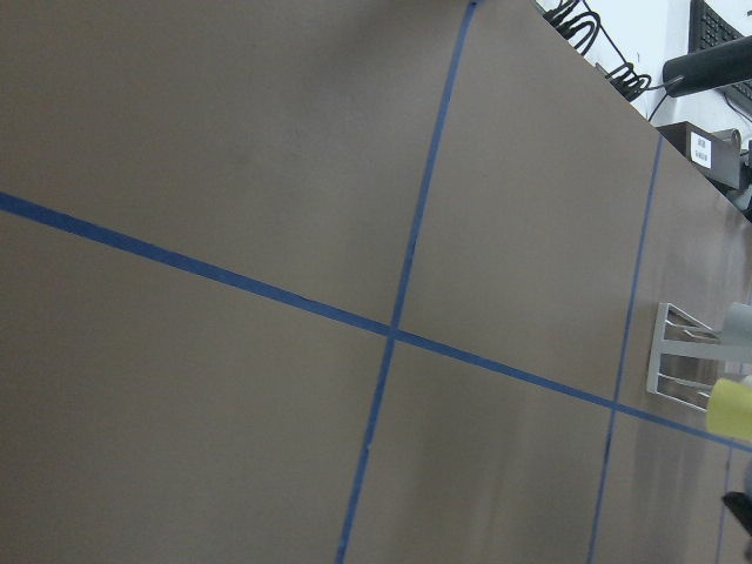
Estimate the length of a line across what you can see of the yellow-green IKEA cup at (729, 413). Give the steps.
True size ~ 7.2 cm
Edges: (729, 380), (729, 436)
Apparent size = 436 - 380 = 56 px
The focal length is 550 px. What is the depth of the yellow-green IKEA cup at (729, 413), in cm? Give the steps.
Depth = focal length * true size / apparent size = 550 * 7.2 / 56 = 70.7 cm
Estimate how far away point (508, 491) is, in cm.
59.6
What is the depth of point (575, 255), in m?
0.668
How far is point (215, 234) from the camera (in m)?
0.399
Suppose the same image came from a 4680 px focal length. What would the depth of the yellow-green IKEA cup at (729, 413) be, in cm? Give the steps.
Depth = focal length * true size / apparent size = 4680 * 7.2 / 56 = 601.7 cm
